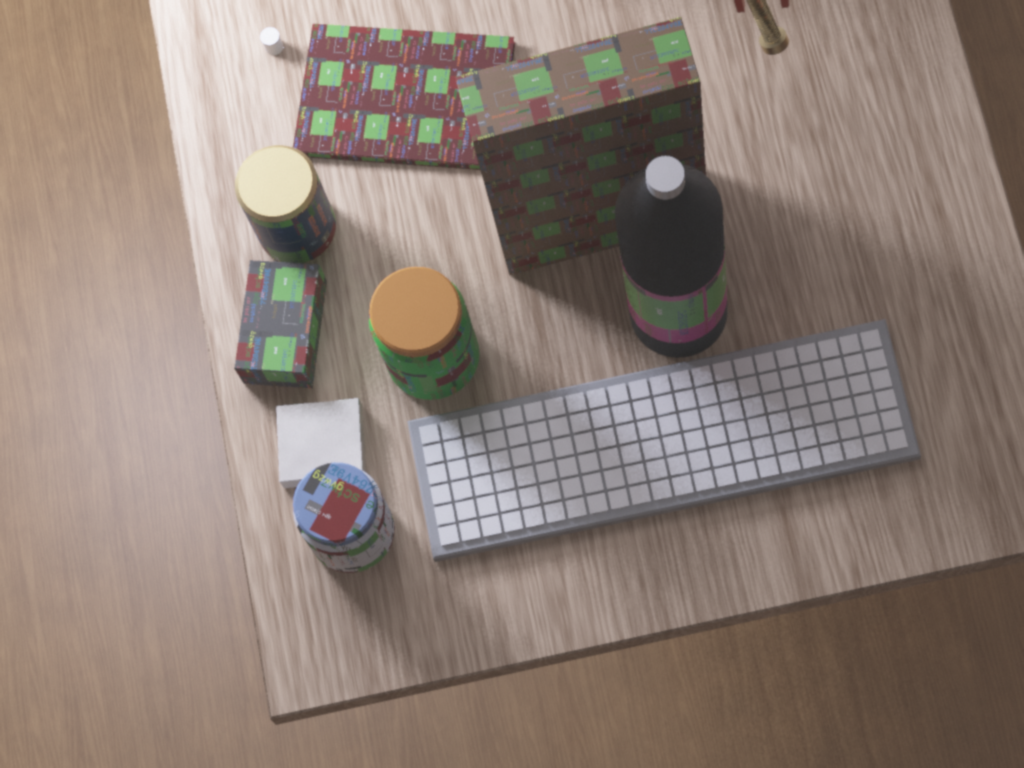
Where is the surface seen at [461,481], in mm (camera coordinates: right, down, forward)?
(-44, 86, 2189)

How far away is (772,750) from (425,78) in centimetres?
95.2

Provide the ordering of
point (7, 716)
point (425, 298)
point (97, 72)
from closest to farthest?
point (425, 298) → point (7, 716) → point (97, 72)

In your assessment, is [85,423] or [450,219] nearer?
[450,219]

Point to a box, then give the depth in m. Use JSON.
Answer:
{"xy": [280, 324], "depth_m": 2.225}

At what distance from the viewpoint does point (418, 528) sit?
7.209 ft

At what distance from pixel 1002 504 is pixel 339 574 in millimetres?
581

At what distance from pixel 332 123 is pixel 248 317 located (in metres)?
0.21

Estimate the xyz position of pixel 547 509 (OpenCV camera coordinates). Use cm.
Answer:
(3.1, 11.0, 217.4)

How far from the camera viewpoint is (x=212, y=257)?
2.30 metres

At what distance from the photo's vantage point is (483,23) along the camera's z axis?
7.710 feet

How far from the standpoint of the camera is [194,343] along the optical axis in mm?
3071

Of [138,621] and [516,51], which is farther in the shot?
[138,621]

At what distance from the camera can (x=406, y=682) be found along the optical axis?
2154mm

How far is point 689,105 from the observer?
202.0cm

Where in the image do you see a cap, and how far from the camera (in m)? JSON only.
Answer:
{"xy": [271, 41], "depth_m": 2.340}

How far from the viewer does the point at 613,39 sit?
6.572ft

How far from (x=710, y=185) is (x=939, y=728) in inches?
40.91

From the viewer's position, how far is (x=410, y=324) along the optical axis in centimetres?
212.5
